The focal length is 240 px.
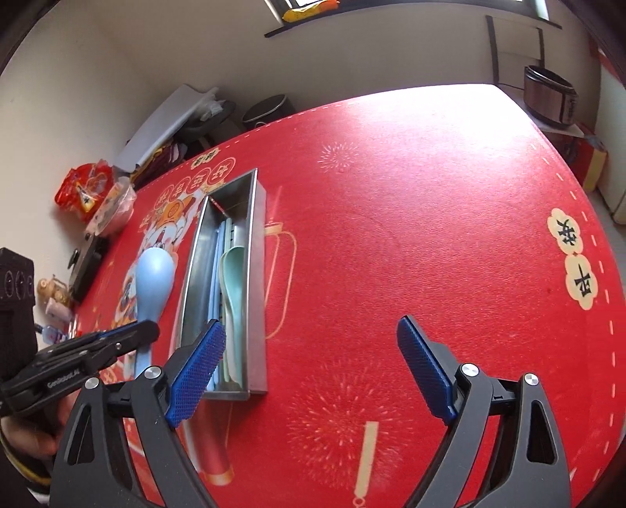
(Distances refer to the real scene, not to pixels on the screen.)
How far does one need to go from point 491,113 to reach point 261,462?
0.544 m

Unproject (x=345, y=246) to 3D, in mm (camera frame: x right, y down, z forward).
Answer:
(37, -13, 239)

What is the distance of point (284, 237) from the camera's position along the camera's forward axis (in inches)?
10.95

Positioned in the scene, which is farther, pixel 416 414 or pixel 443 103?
pixel 443 103

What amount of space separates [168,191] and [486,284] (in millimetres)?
671

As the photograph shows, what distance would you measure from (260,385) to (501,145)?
1.297 ft

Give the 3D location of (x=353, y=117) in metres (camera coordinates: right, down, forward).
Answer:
(0.076, -0.245, 0.362)

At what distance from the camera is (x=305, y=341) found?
0.205 m

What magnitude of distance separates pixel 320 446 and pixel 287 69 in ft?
4.214

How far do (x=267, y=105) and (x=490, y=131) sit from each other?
1013 millimetres

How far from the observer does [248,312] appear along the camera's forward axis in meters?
0.199

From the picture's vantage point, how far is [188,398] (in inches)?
2.88

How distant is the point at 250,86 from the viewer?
0.966 meters

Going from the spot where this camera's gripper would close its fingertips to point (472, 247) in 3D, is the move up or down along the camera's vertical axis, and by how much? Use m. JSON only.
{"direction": "up", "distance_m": 0.047}

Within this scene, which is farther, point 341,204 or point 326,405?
point 341,204

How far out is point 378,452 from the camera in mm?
133

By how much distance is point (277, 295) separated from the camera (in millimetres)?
242

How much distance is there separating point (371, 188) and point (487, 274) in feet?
0.520

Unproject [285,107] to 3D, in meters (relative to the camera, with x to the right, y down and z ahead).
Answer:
(-0.109, -0.691, 0.936)

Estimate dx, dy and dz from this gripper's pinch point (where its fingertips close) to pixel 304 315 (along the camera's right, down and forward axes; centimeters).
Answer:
(-0.6, 1.5, 9.0)

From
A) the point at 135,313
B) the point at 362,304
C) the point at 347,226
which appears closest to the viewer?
the point at 362,304

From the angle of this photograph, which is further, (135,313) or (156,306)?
(135,313)

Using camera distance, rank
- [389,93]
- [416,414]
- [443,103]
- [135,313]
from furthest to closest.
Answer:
1. [389,93]
2. [135,313]
3. [443,103]
4. [416,414]

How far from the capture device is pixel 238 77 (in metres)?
0.923

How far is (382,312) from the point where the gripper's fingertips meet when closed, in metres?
0.087

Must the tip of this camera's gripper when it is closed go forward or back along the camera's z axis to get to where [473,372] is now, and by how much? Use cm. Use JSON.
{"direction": "back", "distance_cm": 6.3}

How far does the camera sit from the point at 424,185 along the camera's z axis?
9.32 inches
